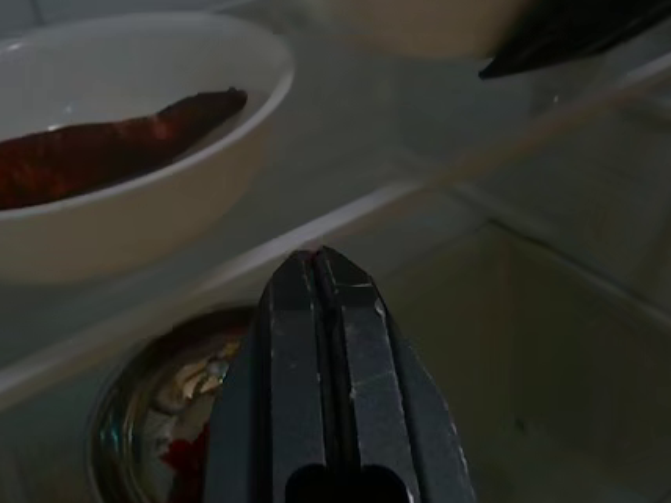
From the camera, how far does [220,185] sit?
0.656ft

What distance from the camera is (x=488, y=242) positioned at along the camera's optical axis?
0.581 metres

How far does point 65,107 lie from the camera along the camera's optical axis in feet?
0.876

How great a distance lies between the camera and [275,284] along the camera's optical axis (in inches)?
3.54

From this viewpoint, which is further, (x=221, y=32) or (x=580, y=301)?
(x=580, y=301)

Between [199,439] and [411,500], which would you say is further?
[199,439]

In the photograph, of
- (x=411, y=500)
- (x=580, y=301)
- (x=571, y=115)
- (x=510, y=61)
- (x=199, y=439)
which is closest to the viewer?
(x=411, y=500)

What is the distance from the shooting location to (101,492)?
335 millimetres

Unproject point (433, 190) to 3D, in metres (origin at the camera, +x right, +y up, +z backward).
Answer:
(0.037, 0.024, -0.243)

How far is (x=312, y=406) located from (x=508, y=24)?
16.7 centimetres

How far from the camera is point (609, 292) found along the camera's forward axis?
52.1cm

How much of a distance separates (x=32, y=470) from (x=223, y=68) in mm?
334

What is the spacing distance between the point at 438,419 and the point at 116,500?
321 mm

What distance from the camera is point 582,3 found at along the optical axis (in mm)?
194

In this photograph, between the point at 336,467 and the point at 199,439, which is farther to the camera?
the point at 199,439

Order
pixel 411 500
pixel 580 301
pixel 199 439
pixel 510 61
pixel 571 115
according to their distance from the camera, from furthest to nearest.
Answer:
1. pixel 580 301
2. pixel 199 439
3. pixel 571 115
4. pixel 510 61
5. pixel 411 500

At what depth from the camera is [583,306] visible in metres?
0.542

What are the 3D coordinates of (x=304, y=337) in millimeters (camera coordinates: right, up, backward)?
(-4, -11, -80)

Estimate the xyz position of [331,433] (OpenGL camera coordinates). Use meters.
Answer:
(-0.001, -0.020, -0.072)

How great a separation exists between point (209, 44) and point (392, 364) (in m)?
0.218

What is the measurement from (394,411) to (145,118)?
0.661 feet

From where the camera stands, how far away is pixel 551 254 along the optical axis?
55.3 cm

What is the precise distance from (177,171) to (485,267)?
44.6cm
